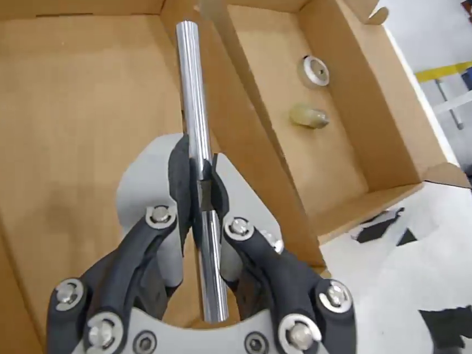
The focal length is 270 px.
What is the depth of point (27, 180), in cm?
19.8
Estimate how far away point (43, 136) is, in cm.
21.2
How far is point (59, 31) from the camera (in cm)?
24.3
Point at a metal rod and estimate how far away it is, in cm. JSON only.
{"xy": [205, 228], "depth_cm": 12.7}
